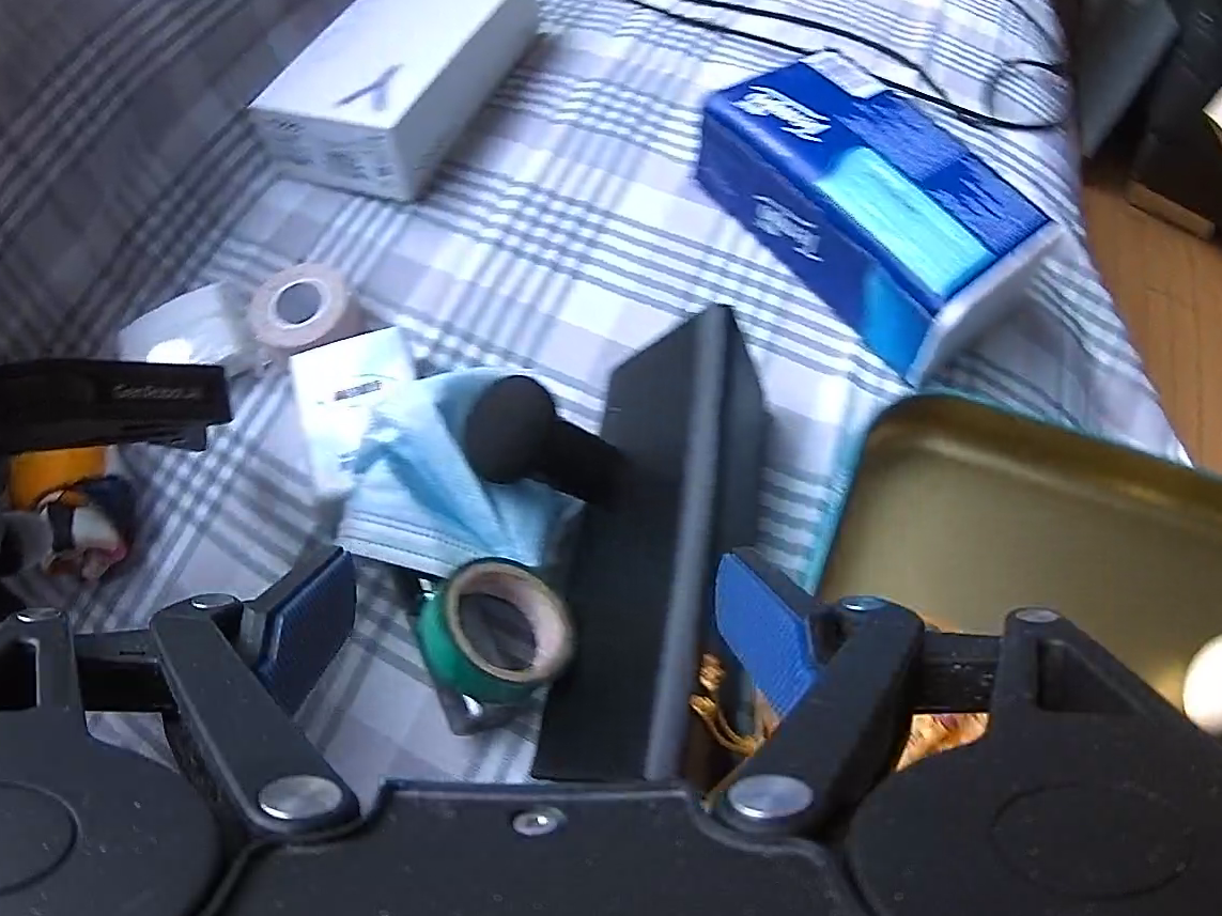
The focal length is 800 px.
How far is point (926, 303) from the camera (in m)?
0.287
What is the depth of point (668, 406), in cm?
27.2
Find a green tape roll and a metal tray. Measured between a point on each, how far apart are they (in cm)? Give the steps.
Green tape roll: at (457, 666), depth ≈ 23.5 cm
Metal tray: at (973, 511), depth ≈ 28.5 cm
Difference across the image ≈ 20.3 cm
Depth difference = 28.5 - 23.5 = 5.0 cm
Total distance = √(difference across the image² + depth difference²) = √(20.3² + 5.0²) = 20.9 cm
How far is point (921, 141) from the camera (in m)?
0.327
